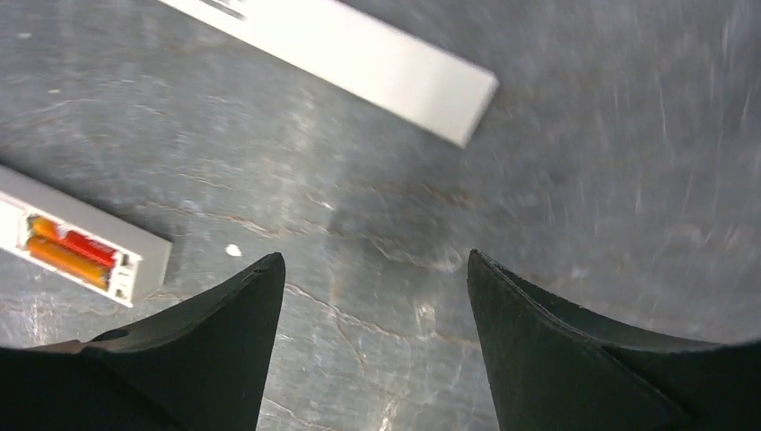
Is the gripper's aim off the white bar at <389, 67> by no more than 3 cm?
no
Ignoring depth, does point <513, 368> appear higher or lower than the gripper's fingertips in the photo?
In the photo, point <513, 368> appears lower than the gripper's fingertips.
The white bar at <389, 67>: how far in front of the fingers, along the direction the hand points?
2.3 in along the approach axis.
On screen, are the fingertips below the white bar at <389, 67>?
Yes.
